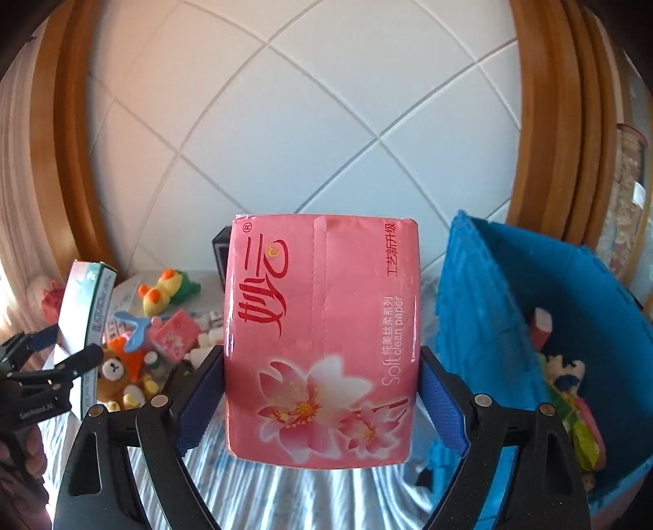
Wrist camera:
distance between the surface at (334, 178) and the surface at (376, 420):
26.1 inches.
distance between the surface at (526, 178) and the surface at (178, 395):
32.4 inches.
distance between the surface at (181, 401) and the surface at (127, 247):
41.8 inches.
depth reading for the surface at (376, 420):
3.5 inches.
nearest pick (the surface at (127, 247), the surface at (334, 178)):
The surface at (334, 178).
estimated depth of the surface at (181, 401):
2.6 inches.
